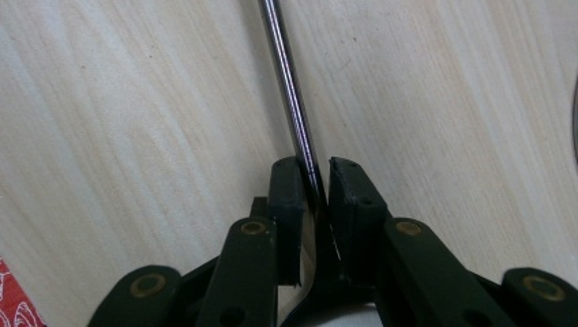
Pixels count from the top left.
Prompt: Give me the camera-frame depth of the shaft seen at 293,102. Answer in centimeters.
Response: 11.2 cm

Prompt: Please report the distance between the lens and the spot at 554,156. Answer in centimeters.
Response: 13.1 cm

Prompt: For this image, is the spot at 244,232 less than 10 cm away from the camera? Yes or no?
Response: Yes

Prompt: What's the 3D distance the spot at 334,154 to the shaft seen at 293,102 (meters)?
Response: 0.027 m

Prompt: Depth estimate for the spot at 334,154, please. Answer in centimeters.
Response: 12.0 cm

